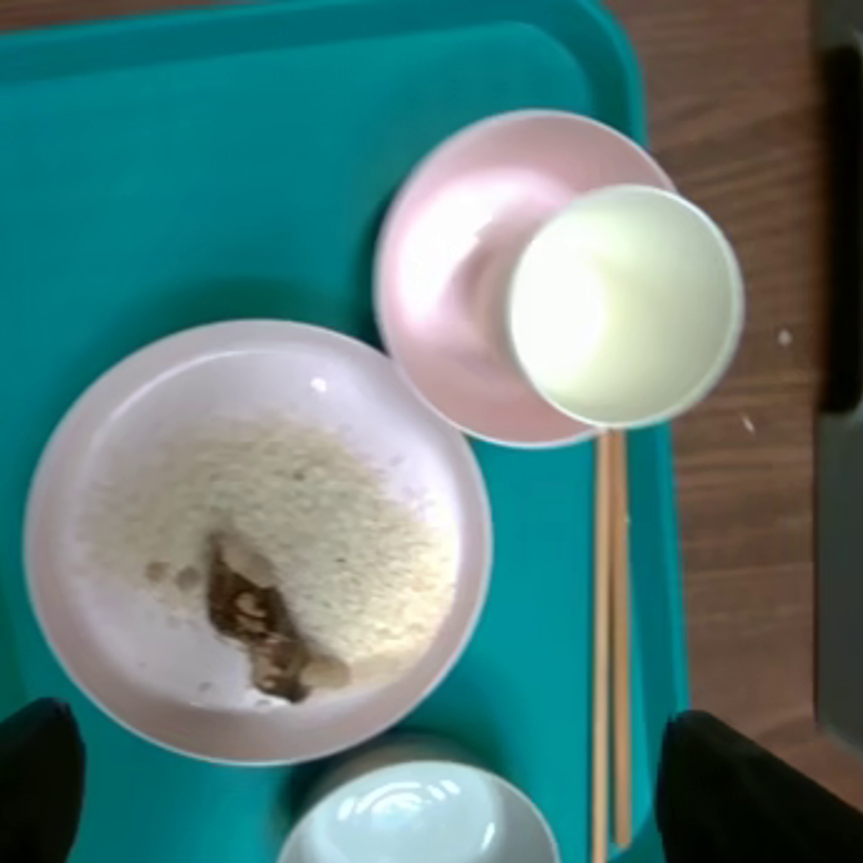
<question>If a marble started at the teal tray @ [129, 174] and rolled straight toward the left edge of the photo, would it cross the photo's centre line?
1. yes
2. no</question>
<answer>2</answer>
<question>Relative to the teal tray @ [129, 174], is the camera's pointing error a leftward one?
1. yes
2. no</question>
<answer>2</answer>
